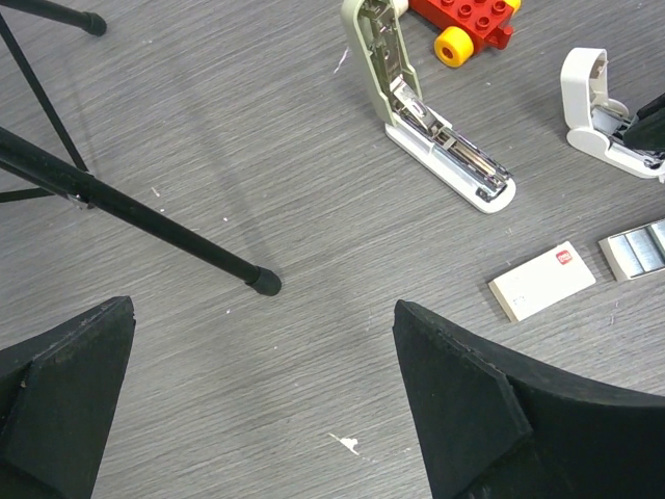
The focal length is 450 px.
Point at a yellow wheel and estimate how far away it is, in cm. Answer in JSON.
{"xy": [455, 47], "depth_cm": 32.2}
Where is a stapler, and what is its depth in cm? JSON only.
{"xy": [421, 130], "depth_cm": 31.3}
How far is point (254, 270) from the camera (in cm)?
31.3
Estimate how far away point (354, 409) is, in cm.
31.3
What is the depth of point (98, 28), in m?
0.411
